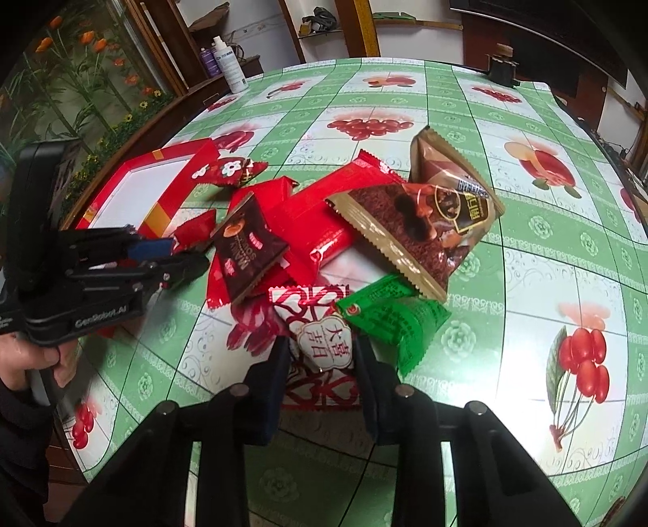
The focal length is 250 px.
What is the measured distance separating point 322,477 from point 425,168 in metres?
0.18

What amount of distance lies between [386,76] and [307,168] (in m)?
0.31

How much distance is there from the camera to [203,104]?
3.358 ft

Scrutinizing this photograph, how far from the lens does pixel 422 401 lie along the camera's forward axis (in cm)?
7.0

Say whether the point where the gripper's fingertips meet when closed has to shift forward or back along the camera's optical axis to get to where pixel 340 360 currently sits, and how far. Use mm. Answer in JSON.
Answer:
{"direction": "back", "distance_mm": 18}

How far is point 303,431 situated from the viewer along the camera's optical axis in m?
0.11

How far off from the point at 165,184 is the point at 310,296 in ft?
0.96

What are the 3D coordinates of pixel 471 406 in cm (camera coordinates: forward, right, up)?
(6.5, 5.1, -4.3)

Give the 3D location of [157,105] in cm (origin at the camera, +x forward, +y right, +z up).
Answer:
(83.3, -83.2, 89.3)

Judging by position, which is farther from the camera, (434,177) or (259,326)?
(259,326)

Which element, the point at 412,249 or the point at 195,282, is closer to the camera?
the point at 412,249

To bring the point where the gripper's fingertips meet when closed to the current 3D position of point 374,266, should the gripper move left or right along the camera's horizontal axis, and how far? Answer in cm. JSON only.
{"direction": "right", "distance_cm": 3.2}

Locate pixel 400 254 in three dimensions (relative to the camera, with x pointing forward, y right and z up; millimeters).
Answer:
(127, 43, 13)

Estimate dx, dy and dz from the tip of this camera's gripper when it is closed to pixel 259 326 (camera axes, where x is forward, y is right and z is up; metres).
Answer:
(0.019, -0.038, 0.007)

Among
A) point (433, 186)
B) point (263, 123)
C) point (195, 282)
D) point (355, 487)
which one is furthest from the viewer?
point (263, 123)

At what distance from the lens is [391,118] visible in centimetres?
23.3

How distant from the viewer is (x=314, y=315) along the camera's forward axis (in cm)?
12.2

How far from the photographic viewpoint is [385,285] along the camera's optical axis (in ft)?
0.44

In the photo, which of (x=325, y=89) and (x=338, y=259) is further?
(x=325, y=89)

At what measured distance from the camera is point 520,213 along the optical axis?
14.0cm

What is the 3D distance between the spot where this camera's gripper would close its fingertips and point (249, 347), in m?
0.05

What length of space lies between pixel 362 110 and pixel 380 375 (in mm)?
299

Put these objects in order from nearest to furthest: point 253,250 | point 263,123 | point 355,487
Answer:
point 355,487
point 253,250
point 263,123

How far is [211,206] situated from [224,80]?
54.44 inches

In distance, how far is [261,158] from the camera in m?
0.24

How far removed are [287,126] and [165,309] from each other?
258 mm

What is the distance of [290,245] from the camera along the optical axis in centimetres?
14.3
